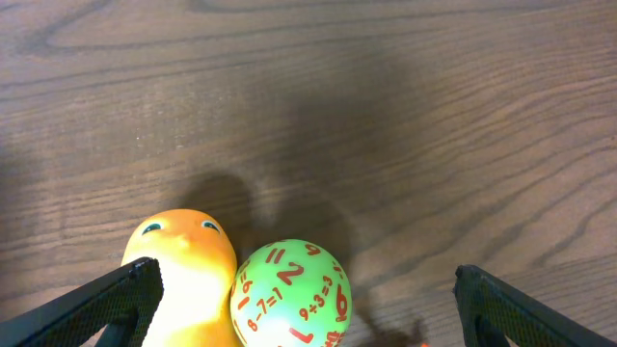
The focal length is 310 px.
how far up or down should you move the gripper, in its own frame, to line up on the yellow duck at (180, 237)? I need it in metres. down by 0.023 metres
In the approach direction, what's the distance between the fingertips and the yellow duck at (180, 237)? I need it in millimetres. about 56 millimetres
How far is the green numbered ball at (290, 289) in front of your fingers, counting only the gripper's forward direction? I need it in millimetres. about 39 millimetres
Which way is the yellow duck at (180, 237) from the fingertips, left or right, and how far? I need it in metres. left by 0.063 metres
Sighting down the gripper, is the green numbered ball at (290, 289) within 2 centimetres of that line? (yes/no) no
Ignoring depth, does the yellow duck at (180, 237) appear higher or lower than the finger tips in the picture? higher
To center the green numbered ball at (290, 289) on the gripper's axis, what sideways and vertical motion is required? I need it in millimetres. left by 7 millimetres and down by 40 millimetres
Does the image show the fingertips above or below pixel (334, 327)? above
